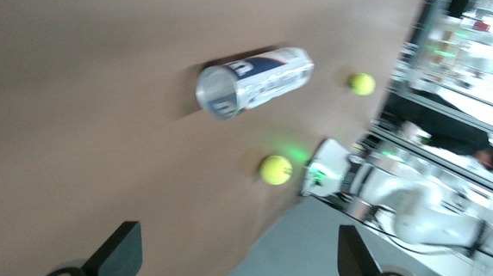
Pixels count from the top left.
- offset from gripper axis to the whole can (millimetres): left by 27, up by 76
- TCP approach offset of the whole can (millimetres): 278
